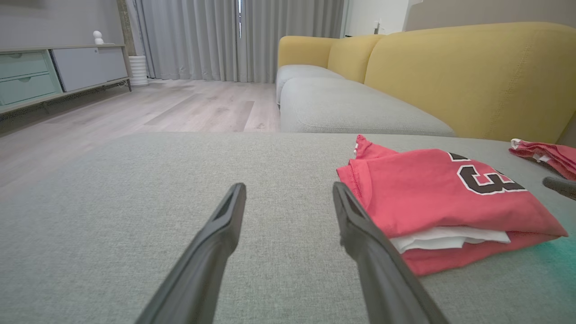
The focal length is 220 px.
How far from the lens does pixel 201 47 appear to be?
325.5cm

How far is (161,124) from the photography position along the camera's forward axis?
1.556 metres

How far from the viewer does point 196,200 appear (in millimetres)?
248

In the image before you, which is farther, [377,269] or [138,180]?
[138,180]

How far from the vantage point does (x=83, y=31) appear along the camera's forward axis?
2.095m

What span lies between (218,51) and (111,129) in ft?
7.914

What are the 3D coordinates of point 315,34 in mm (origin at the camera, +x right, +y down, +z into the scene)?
(404, -2034, 3213)

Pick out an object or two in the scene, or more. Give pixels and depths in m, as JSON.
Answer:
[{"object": "low sideboard", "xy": [45, 71], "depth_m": 1.465}]

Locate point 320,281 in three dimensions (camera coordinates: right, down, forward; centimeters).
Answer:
(2.7, 9.0, 17.8)

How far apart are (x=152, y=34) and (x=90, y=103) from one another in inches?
71.27

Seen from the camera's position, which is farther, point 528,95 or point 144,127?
point 144,127

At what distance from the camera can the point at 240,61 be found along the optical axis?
3.369 metres

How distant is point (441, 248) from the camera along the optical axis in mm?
186

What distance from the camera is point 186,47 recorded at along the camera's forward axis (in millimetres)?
3239

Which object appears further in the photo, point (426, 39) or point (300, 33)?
point (300, 33)

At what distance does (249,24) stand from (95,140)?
2759mm

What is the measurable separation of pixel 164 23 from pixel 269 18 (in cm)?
150.9

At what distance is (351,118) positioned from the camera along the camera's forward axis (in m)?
0.689
